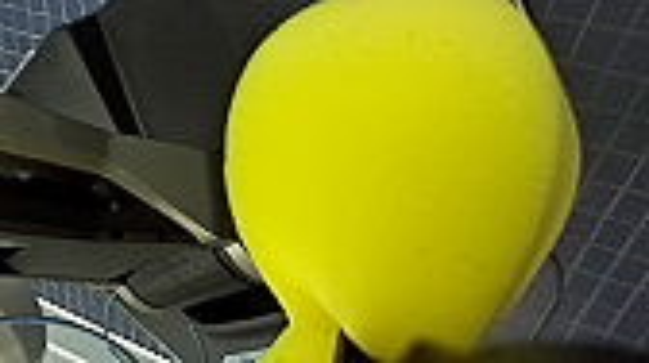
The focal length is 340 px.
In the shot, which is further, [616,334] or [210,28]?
[616,334]

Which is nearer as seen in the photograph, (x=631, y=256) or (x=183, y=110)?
(x=183, y=110)

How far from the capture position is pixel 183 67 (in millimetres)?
384

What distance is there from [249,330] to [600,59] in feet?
1.98

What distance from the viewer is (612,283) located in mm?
580

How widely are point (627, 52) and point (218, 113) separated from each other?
1.841 feet

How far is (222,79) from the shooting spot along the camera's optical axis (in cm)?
36.3

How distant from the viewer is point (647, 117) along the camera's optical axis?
0.49 metres

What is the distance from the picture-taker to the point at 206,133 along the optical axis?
38.8cm

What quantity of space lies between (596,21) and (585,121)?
14.0 centimetres

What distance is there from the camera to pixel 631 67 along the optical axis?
0.47 meters

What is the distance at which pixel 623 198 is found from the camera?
0.53 m

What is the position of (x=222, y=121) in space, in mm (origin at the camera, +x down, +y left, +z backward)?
(-70, 104, -376)

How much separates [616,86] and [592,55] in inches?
2.27

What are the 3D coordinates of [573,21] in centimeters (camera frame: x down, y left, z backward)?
(-23.0, -36.3, -47.0)

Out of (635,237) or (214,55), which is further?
(635,237)

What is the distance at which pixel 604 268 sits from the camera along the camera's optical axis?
575mm
